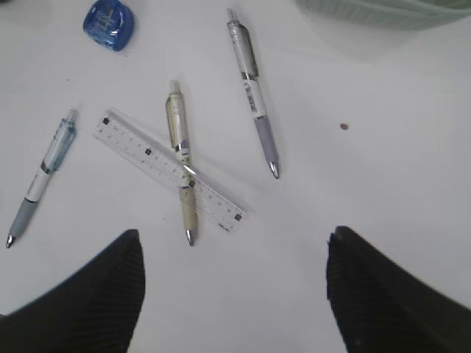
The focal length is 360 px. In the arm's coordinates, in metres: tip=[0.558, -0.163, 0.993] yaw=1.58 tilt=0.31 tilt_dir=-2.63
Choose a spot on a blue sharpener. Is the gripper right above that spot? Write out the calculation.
Blue sharpener: at (108, 22)
Going straight down, the gripper lands at: (263, 156)
Offset right in the image ≈ -0.134 m
Offset up in the image ≈ 0.114 m
Image right, in the arm's axes = (cos(yaw), sin(yaw)) = (cos(1.58), sin(1.58)) = (-0.009, 1.000)
Image up, in the arm's axes = (-sin(yaw), cos(yaw)) = (-1.000, -0.009)
Move = offset right × image right + offset up × image up = -0.134 × (-0.009, 1.000) + 0.114 × (-1.000, -0.009) = (-0.113, -0.135) m
Target = tip + move = (0.558, -0.163) + (-0.113, -0.135) = (0.445, -0.298) m
Length of the move = √((-0.113)² + (-0.135)²) = 0.176 m
Lined up (within 0.02 m)? 0.176 ≥ 0.02, so no
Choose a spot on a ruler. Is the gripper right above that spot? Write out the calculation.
Ruler: at (156, 159)
Going straight down, the gripper lands at: (263, 156)
Offset right in the image ≈ -0.097 m
Offset up in the image ≈ -0.005 m
Image right, in the arm's axes = (cos(yaw), sin(yaw)) = (cos(1.58), sin(1.58)) = (-0.009, 1.000)
Image up, in the arm's axes = (-sin(yaw), cos(yaw)) = (-1.000, -0.009)
Move = offset right × image right + offset up × image up = -0.097 × (-0.009, 1.000) + (-0.005) × (-1.000, -0.009) = (0.006, -0.097) m
Target = tip + move = (0.558, -0.163) + (0.006, -0.097) = (0.564, -0.260) m
Length of the move = √(0.006² + (-0.097)²) = 0.097 m
Lined up (within 0.02 m)? 0.097 ≥ 0.02, so no
